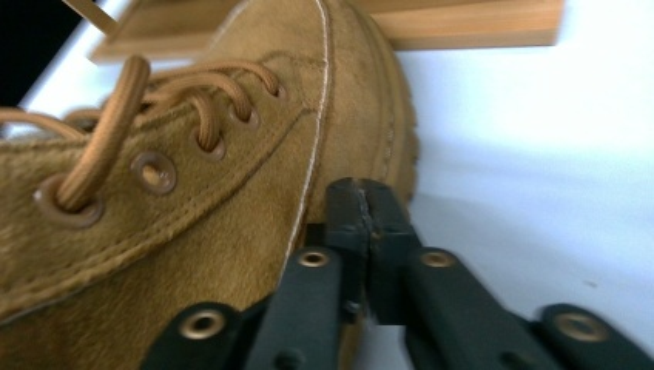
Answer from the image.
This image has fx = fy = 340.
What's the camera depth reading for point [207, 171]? approximately 9 cm
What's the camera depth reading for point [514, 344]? approximately 5 cm
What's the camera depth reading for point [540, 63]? approximately 15 cm
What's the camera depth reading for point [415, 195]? approximately 15 cm
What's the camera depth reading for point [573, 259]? approximately 12 cm
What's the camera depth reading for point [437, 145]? approximately 16 cm
